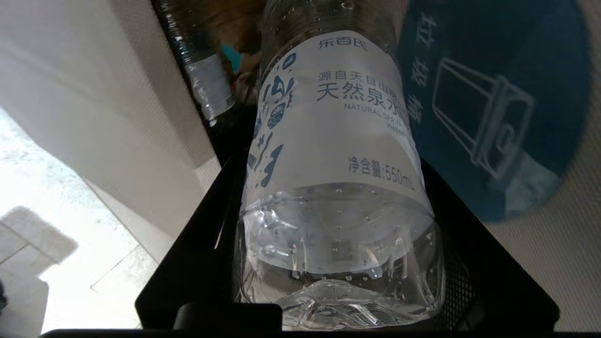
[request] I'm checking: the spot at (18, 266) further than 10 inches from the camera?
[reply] Yes
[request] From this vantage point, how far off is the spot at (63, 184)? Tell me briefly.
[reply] About 22.9 inches.
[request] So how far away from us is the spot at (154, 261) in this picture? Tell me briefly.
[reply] Looks like 32.6 inches.
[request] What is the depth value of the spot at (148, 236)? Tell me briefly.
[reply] 29.7 inches, roughly.
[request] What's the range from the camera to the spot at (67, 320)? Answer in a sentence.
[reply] Its depth is about 26.9 inches.
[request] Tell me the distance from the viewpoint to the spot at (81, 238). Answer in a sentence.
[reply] It's about 25.6 inches away.
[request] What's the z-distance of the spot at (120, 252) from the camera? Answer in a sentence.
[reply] It's 29.0 inches away.
